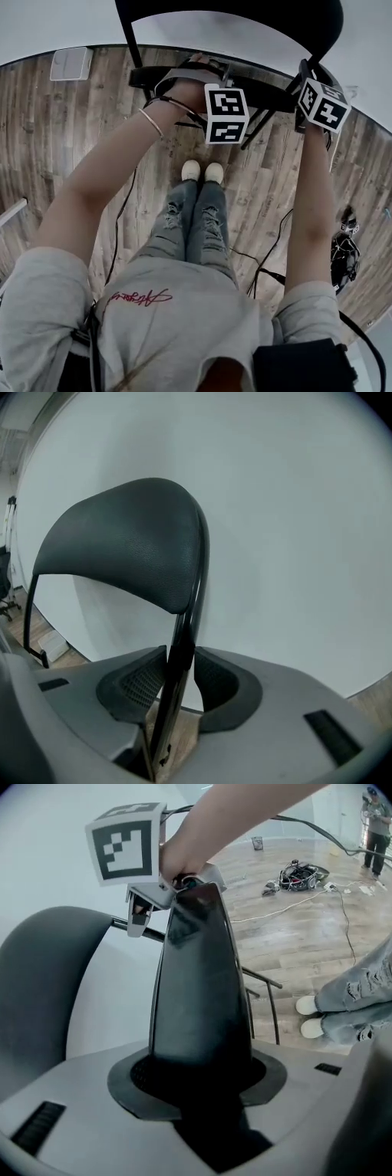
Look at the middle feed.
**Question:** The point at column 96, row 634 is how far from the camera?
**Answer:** About 13.1 inches from the camera.

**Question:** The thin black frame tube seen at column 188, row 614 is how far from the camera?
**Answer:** About 4.1 inches from the camera.

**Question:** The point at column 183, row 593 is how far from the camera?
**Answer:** About 4.1 inches from the camera.

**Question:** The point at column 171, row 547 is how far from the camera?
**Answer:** About 4.1 inches from the camera.

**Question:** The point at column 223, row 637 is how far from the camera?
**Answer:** About 9.5 inches from the camera.

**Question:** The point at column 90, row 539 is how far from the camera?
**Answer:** About 4.1 inches from the camera.

